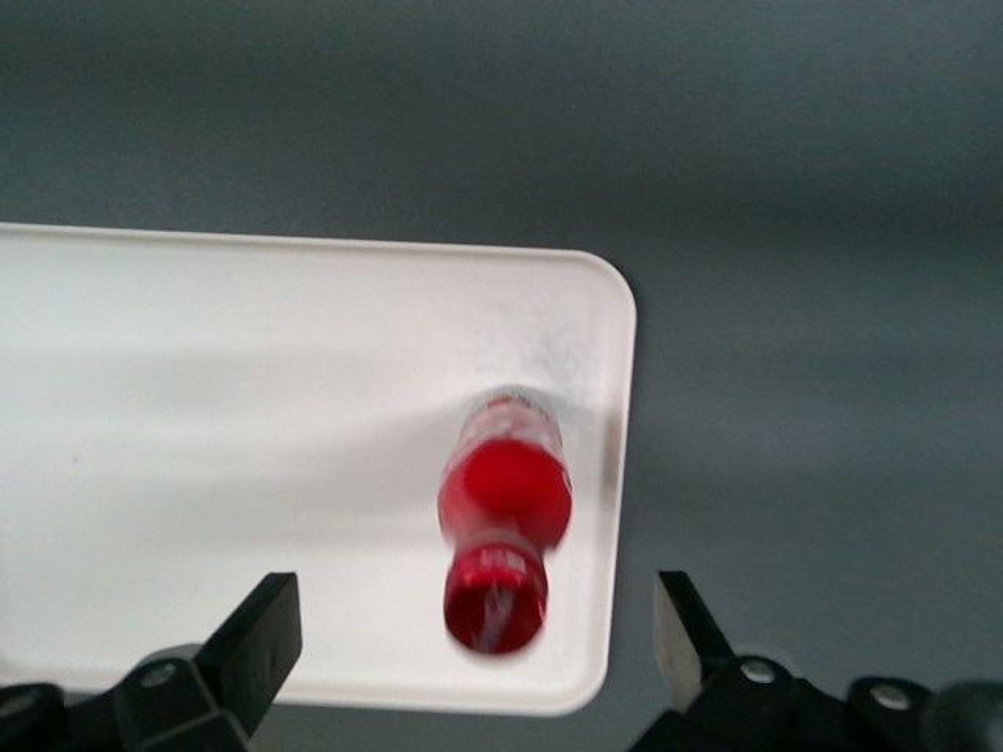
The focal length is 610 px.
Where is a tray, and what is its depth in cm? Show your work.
Pixel: (231, 408)
Endpoints: (297, 700), (319, 240)
Size in the image = sqrt((319 - 297)^2 + (700 - 240)^2) = 461 px
Real size ≈ 27.1 cm
Distance = focal length * real size / size in the image = 610 * 27.1 / 461 = 35.9 cm
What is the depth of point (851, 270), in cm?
31.9
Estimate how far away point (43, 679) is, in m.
0.359
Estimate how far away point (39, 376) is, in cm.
32.9
